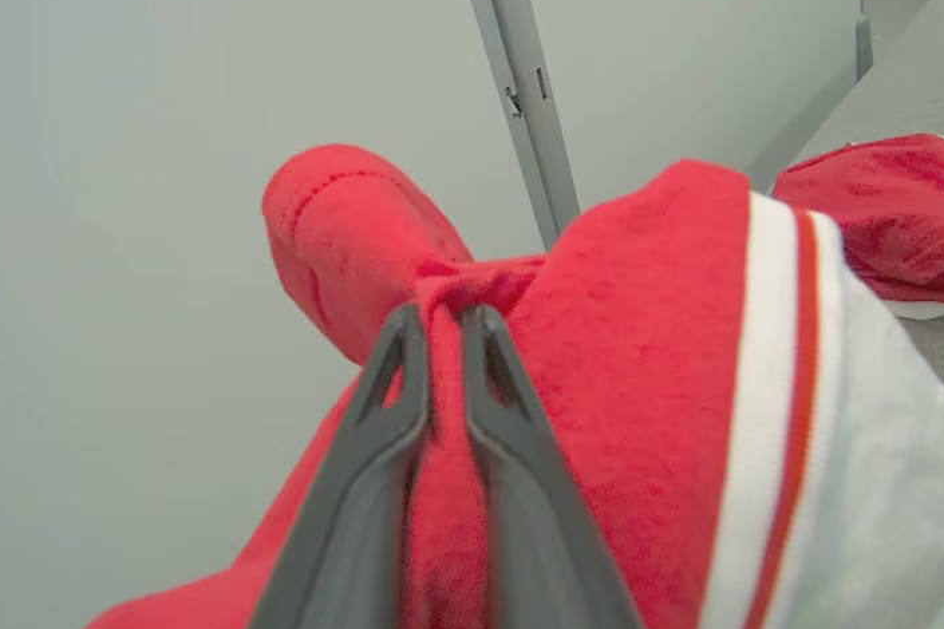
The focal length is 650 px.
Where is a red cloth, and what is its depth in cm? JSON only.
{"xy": [943, 242], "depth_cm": 39.8}
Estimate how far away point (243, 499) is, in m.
0.557
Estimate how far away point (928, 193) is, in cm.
41.8
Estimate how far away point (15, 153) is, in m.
0.396
